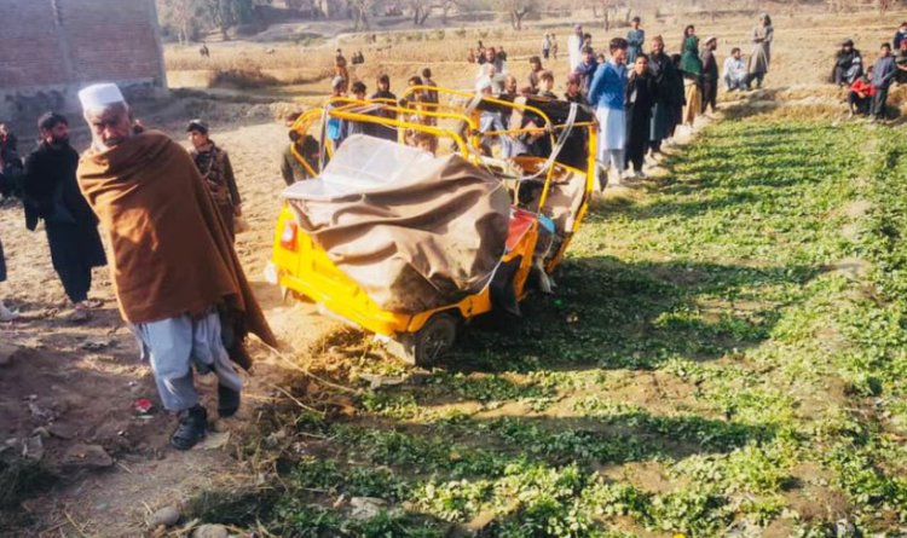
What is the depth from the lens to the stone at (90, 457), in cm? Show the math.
Opposite edges: (61, 458), (114, 462)
Physical span across the line of sight ≈ 33.6 cm
Span in pixels = √((114 − 61)² + (462 − 458)²) = 53 px
Focal length ≈ 710 px
Depth = focal length × physical span / span in pixels = 710 × 33.6 / 53 = 450.1 cm
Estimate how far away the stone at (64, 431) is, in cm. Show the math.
Opposite edges: (47, 427), (78, 433)
Physical span across the line of sight ≈ 21.1 cm
Span in pixels = √((78 − 47)² + (433 − 427)²) = 32 px
Depth = focal length × physical span / span in pixels = 710 × 21.1 / 32 = 468.2 cm
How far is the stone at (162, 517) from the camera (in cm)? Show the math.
Opposite edges: (147, 519), (182, 513)
Physical span across the line of sight ≈ 19.3 cm
Span in pixels = √((182 − 147)² + (519 − 513)²) = 36 px
Depth = focal length × physical span / span in pixels = 710 × 19.3 / 36 = 380.6 cm
